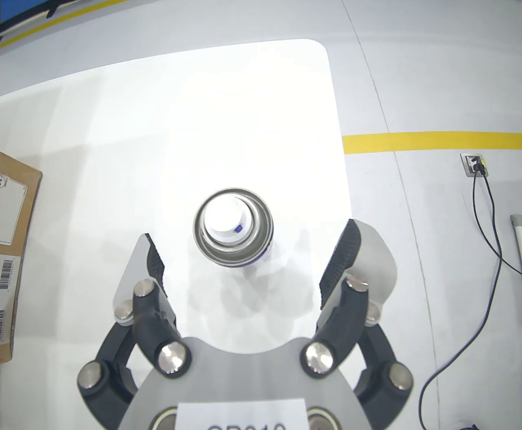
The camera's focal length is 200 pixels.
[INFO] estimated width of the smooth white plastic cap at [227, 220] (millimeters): 22
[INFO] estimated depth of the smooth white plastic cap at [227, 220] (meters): 0.09
